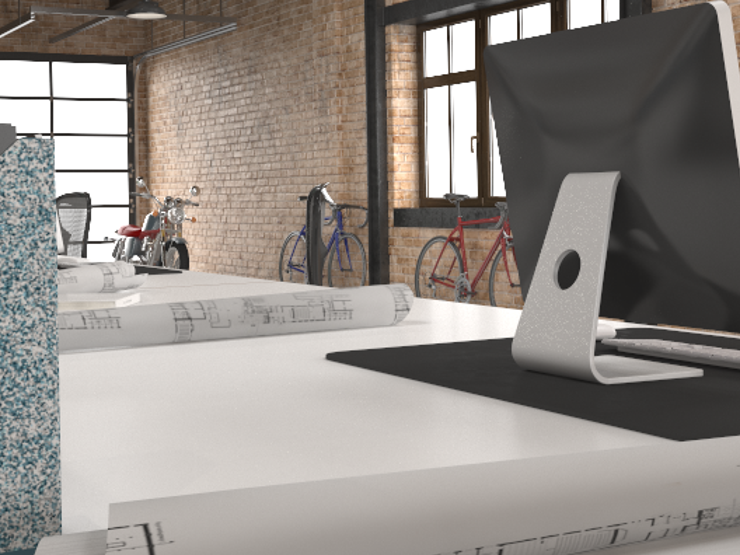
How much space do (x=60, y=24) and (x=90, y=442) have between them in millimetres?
15493

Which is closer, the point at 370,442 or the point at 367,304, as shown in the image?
the point at 370,442

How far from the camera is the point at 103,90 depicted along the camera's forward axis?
16289 millimetres

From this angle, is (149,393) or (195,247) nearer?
(149,393)

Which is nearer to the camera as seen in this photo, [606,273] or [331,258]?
[606,273]

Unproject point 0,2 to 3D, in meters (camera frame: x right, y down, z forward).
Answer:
(-4.74, -3.53, 15.52)

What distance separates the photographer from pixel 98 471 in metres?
1.18

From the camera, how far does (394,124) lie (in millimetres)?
11085

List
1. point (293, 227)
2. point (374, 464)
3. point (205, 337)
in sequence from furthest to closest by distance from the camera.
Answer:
point (293, 227) > point (205, 337) > point (374, 464)

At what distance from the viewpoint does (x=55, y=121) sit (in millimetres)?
15992

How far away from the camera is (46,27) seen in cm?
1586

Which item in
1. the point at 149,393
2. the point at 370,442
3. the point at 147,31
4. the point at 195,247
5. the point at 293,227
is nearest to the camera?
the point at 370,442

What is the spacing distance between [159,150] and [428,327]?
1415 centimetres

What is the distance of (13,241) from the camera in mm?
823

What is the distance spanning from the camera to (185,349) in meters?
2.12

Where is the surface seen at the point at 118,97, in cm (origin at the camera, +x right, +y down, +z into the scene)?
(-338, -242, 1640)

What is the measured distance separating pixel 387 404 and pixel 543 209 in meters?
0.46

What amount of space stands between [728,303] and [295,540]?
97 centimetres

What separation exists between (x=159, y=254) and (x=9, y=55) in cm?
421

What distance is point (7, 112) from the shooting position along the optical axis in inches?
617

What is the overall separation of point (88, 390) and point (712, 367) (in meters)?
0.87

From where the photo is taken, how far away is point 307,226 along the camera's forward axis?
5.15 meters

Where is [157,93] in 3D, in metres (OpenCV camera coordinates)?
(-2.80, -2.43, 16.14)
